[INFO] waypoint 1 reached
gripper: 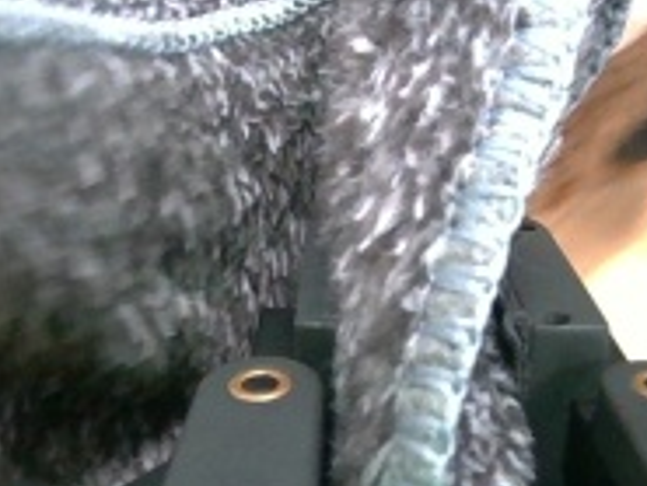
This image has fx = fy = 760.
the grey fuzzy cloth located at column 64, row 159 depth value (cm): 10.4
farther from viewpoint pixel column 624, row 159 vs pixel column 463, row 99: pixel column 624, row 159
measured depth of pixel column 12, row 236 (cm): 10.0
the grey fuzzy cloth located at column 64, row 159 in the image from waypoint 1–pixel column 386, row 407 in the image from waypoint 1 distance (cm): 5.9
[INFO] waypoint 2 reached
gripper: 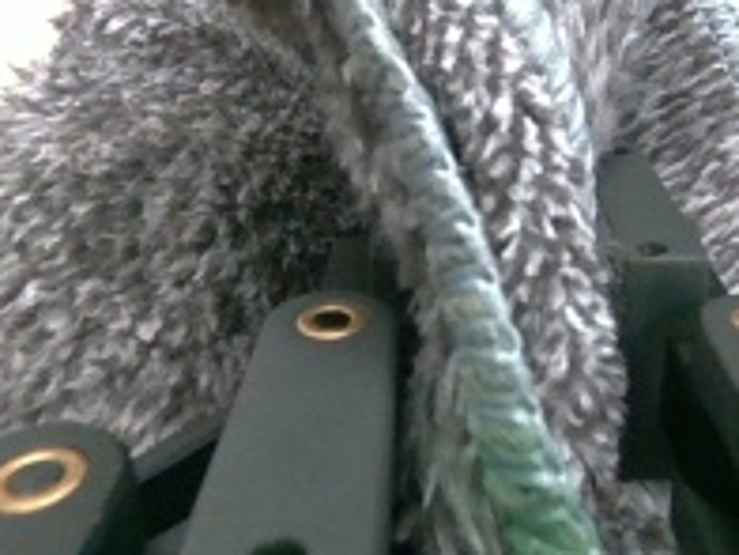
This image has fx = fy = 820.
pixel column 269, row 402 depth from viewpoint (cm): 6.8
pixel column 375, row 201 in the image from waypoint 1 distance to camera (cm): 8.0
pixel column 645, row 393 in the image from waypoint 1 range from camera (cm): 7.2
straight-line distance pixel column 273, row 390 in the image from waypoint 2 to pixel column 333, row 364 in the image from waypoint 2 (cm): 0.6
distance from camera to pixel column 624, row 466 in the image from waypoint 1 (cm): 6.6
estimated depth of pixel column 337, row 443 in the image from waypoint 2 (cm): 6.3
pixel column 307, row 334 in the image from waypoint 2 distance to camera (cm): 7.7
